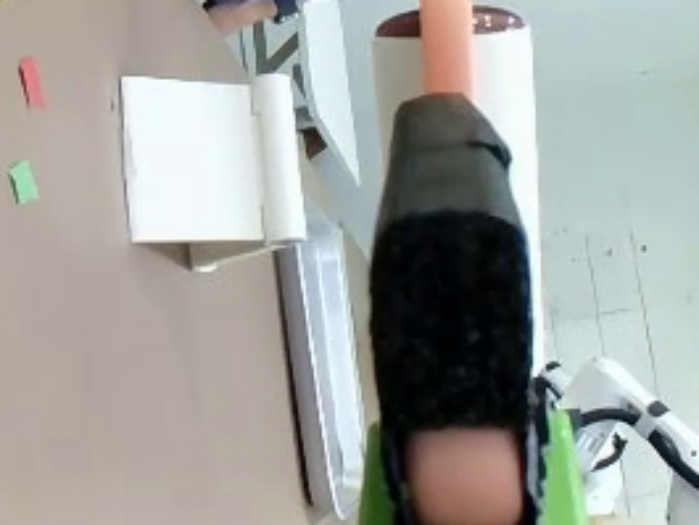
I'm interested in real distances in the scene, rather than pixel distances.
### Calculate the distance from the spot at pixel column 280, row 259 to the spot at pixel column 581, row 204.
Straight line: 314.5 cm.

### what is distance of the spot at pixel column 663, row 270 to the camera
The depth is 382.3 cm.

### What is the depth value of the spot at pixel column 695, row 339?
Estimated at 375.1 cm.

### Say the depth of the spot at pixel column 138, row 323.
54.6 cm.

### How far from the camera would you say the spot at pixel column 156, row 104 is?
About 57.2 cm.

